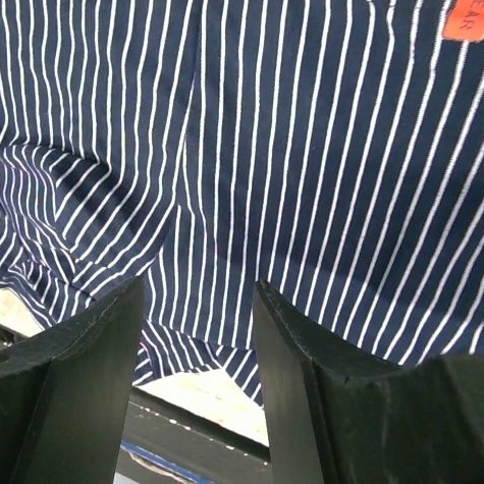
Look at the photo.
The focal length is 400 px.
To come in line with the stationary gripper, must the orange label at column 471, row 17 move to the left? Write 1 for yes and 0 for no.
1
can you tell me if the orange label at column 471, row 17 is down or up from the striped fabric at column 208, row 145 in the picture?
up
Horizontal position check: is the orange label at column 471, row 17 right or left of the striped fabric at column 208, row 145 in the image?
right
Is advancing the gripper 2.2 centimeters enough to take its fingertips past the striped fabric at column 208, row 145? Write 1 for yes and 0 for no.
0
